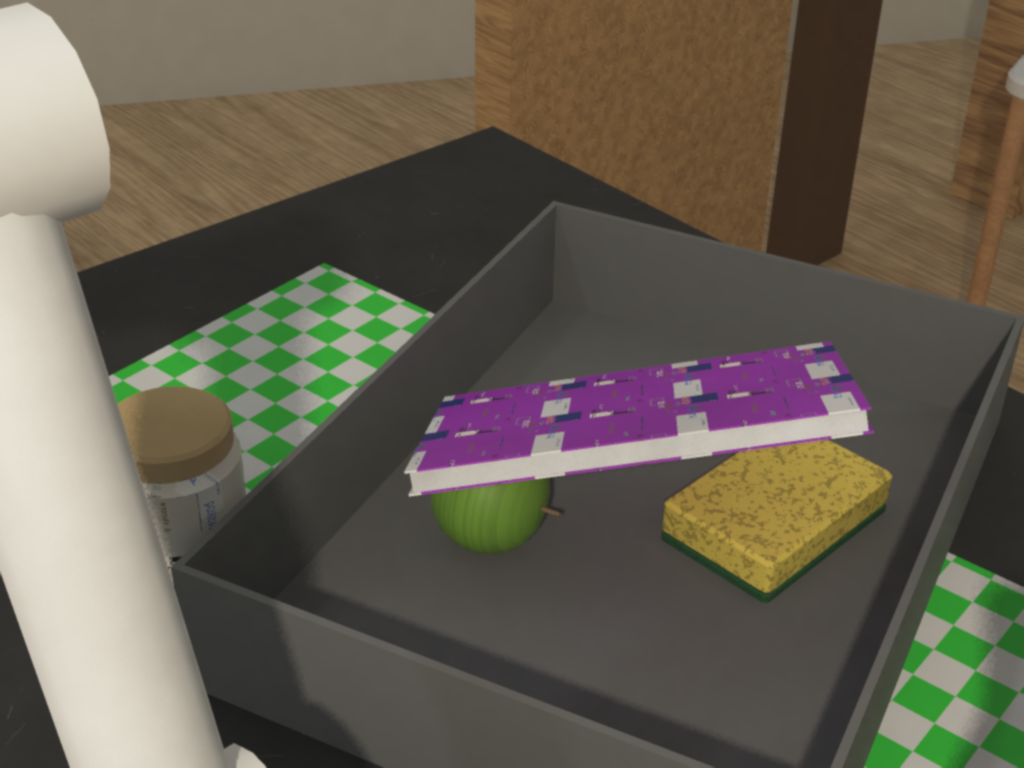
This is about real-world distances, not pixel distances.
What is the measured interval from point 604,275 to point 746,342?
0.335 ft

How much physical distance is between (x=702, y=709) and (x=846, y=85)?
177.7 centimetres

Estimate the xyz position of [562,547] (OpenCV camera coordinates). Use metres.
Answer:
(0.027, 0.087, 0.783)

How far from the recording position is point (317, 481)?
2.474ft

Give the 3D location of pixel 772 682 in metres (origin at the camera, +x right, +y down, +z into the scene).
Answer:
(0.125, 0.143, 0.704)

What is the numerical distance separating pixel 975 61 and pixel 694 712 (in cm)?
285.0

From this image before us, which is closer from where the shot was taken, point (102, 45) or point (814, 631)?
point (814, 631)

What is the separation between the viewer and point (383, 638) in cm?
72.5

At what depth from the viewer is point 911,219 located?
262.6 centimetres

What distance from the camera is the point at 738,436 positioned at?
65.1cm

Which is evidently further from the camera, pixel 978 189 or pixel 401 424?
pixel 978 189

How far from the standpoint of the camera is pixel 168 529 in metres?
0.679

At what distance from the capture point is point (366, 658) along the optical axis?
0.627 m

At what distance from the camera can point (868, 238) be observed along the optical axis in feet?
8.417

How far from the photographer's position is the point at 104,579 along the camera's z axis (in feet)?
1.430

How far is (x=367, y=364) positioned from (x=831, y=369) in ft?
1.064

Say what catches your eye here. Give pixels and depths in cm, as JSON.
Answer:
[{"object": "sponge", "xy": [775, 513], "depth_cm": 76.7}]

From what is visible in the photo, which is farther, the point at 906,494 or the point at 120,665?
the point at 906,494
